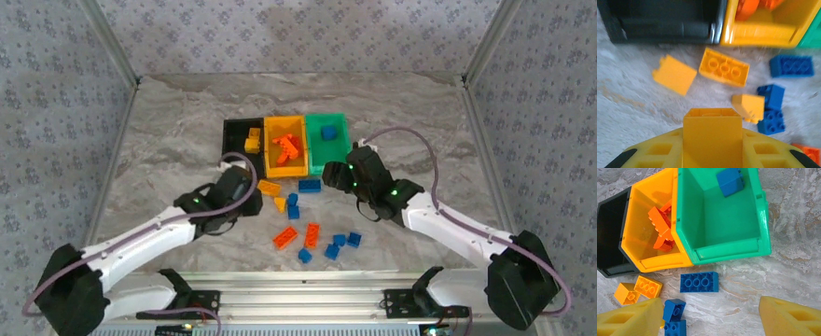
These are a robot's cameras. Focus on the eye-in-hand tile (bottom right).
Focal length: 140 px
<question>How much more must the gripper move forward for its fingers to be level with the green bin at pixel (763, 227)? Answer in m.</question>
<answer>Roughly 0.090 metres ahead of the tips.</answer>
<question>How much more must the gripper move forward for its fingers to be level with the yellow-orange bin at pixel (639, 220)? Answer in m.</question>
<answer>Roughly 0.209 metres ahead of the tips.</answer>
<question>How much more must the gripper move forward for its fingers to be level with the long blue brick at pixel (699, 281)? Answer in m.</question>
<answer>Roughly 0.111 metres ahead of the tips.</answer>
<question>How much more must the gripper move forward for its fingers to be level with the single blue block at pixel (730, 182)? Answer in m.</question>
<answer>Roughly 0.195 metres ahead of the tips.</answer>
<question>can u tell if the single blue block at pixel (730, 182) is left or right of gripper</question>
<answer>For the single blue block at pixel (730, 182), it's right.</answer>
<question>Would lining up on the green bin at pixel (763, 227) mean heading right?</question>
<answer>yes</answer>
